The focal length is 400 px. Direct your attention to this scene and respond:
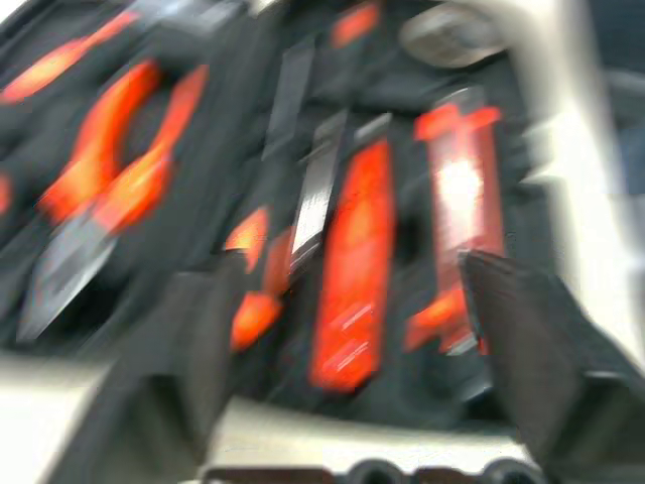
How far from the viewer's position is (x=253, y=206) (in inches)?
6.36

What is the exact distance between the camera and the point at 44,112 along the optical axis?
0.18m

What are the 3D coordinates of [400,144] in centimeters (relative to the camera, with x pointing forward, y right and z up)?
(18.4, 3.6, 4.6)

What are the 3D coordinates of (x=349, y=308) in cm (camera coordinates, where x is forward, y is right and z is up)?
(14.4, 0.9, -2.3)

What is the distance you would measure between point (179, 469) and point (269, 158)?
5.02 inches

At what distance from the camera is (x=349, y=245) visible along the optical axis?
6.12 inches

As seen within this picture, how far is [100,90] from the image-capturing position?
185 millimetres

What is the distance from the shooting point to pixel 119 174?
0.17 metres

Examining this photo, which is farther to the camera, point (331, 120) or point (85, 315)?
point (331, 120)

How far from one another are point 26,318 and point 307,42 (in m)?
0.17

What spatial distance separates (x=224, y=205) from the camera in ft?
0.53

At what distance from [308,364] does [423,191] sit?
0.09m

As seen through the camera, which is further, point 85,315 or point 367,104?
point 367,104

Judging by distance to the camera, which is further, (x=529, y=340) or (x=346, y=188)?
(x=346, y=188)

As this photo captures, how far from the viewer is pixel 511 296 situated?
0.254 ft

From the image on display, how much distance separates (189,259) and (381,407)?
8.6 cm

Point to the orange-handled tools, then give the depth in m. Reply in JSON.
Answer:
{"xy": [353, 261], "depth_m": 0.152}

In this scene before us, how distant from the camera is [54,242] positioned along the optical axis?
0.15 metres
